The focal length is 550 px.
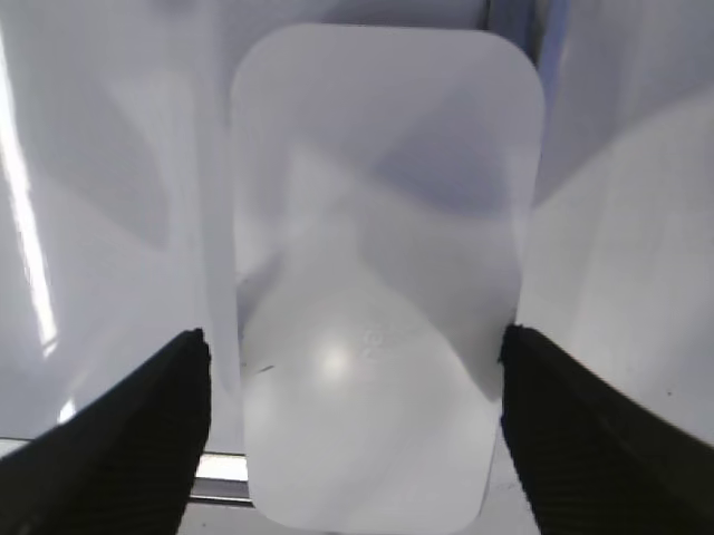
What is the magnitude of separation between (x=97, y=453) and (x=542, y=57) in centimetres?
12.5

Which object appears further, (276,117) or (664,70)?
(664,70)

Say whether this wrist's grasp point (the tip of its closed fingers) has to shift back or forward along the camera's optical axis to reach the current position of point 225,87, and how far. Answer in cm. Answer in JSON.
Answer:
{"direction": "forward", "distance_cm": 2.4}

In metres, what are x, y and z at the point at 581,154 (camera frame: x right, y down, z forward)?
(0.060, -0.025, 0.150)

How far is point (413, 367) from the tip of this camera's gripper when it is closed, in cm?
1.6

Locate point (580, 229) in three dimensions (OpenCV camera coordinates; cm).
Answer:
(6.4, -0.5, 15.8)

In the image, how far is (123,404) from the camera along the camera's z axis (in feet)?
0.282

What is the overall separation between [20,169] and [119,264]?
3.8 centimetres

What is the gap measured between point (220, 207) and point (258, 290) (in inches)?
1.75

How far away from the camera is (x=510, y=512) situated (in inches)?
8.10

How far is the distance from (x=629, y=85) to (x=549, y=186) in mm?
32

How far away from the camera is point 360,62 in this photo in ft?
0.365

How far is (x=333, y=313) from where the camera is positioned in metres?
0.125

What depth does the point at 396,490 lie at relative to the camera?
14.6 centimetres

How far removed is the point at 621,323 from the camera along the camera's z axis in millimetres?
170

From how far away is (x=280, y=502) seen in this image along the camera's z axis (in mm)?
150

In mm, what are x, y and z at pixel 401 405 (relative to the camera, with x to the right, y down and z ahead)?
(10, 39, 134)

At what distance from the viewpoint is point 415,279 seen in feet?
0.398

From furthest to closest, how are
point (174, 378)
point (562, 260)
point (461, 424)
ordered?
point (562, 260), point (461, 424), point (174, 378)

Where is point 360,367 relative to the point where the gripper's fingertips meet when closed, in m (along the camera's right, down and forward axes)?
(0.001, 0.003, 0.009)

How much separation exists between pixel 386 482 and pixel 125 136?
0.117 meters

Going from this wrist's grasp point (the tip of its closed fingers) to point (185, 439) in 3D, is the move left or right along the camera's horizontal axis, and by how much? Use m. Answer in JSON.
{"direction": "left", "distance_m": 0.032}

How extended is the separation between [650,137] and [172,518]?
144mm

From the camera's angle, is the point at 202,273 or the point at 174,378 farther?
the point at 202,273

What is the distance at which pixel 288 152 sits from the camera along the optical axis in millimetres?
115

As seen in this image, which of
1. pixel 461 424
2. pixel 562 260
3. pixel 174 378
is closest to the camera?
pixel 174 378

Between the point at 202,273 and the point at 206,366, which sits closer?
the point at 206,366
